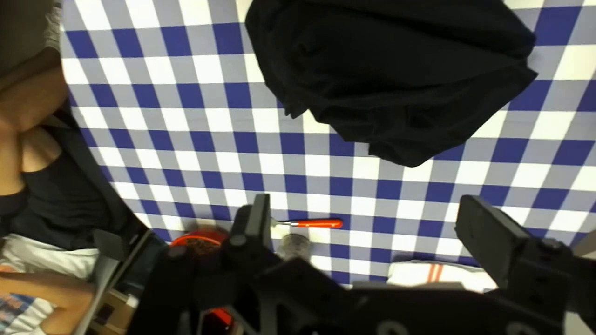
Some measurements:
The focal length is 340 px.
### Compute the depth of the point at (120,280) in camera coordinates. Reply in plain English.
Around 164.1 centimeters.

### How far does the camera sit from the point at (82,68)? Reply in plain English.
55.7 centimeters from the camera.

### Depth order question: does the point at (428,137) come after the point at (44,129) going away from the camera?
Nope.

### What's the range from the camera to the point at (206,44)? Reply in plain English.
Its depth is about 49.5 centimeters.

### What is the distance between the camera and the point at (294,192)? Reply in plain English.
I'd estimate 63.3 centimeters.

